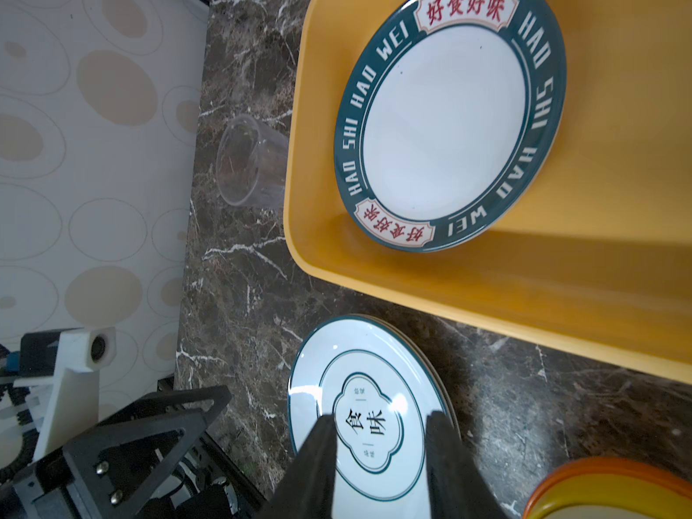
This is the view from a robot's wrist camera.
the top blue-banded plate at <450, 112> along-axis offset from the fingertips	21cm
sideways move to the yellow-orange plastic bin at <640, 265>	16cm to the right
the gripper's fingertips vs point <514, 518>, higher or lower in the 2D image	Higher
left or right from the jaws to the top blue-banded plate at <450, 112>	Right
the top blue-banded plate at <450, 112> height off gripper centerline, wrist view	8cm up
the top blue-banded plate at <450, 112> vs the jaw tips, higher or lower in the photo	Higher
